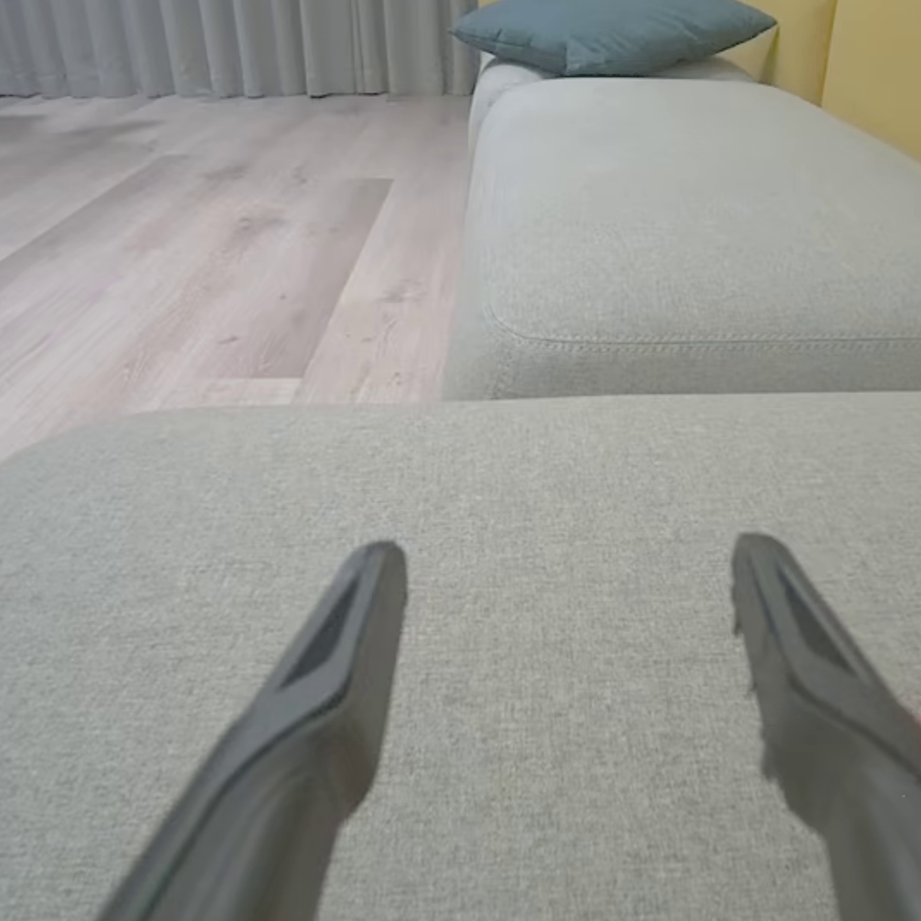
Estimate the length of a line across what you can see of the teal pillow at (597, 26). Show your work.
Actual size ~ 63.7 cm
Edges: (455, 26), (773, 26)
Apparent size = 773 - 455 = 318 px
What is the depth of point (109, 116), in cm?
299.1
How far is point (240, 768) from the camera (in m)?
0.071
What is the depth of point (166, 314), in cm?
147.9
